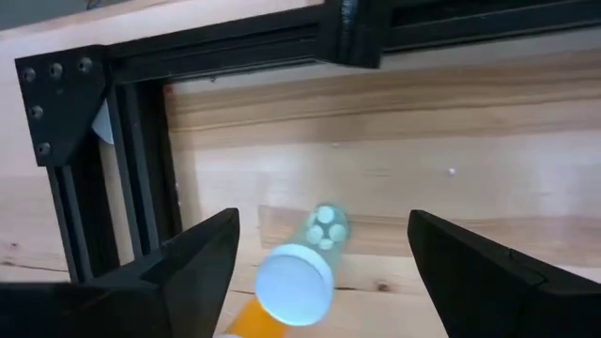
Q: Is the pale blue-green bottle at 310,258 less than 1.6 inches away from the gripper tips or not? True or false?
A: true
